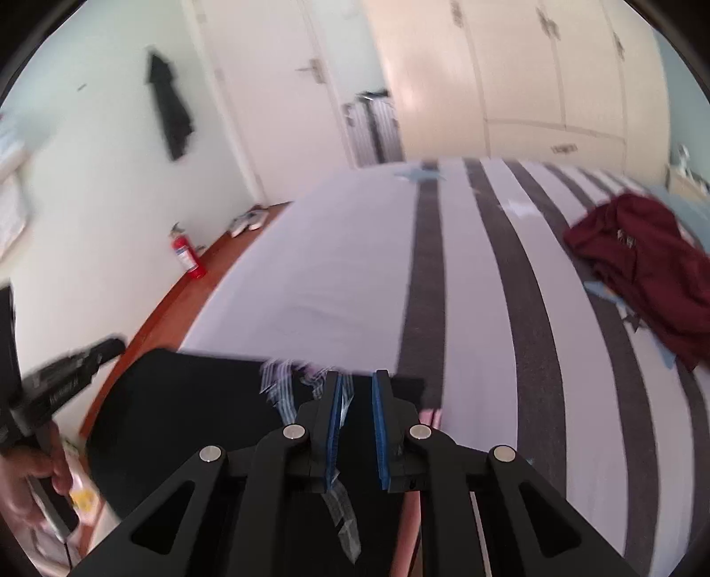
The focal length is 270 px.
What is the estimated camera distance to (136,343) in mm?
1103

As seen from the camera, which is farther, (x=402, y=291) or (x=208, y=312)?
(x=208, y=312)

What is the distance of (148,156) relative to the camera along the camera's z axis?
105.9 centimetres

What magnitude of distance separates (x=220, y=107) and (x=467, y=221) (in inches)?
81.81

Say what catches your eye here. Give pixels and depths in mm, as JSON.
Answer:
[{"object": "striped grey bed sheet", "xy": [524, 310], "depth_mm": 227}]

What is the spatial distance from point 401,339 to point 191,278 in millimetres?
1634

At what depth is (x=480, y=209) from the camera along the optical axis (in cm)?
37.2

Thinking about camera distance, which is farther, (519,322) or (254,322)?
(254,322)

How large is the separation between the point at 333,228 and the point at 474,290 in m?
0.253

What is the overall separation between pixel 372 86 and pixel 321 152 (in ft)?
1.889

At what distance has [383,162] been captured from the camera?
122.9 centimetres

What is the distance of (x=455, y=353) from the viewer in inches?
8.61

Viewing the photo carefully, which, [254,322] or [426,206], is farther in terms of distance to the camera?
[426,206]

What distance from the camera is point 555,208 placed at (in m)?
0.332

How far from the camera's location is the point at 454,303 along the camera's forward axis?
0.259 metres

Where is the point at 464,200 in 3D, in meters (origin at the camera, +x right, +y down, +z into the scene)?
(0.178, -0.178, 0.404)

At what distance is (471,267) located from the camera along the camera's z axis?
288 mm

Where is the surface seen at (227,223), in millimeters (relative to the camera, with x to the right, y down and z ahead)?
(-924, -614, 1761)
